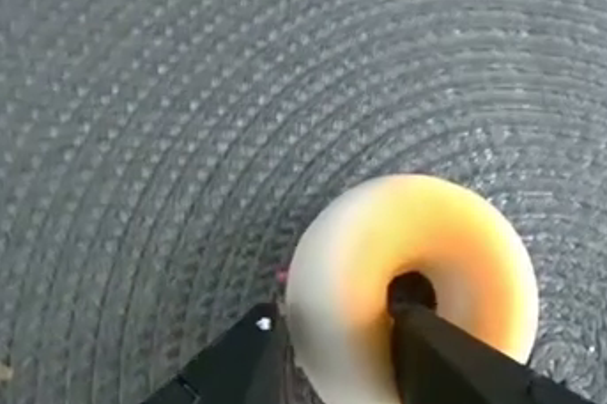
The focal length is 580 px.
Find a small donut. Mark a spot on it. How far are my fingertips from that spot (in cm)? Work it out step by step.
Where the fingertips would meet: at (350, 334), depth: about 10.9 cm
Small donut: at (406, 224), depth: about 10.5 cm
Forward = object depth - fingertip depth = 10.5 - 10.9 = -0.4 cm
Right of the fingertips: about 1.0 cm
Down from the fingertips: about -2.1 cm
Total distance = sqrt(forward^2 + right^2 + down^2) = sqrt((-0.4)^2 + 1.0^2 + (-2.1)^2) = 2.4 cm
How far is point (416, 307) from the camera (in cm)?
10.4
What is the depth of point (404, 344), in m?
0.099
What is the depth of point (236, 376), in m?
0.074
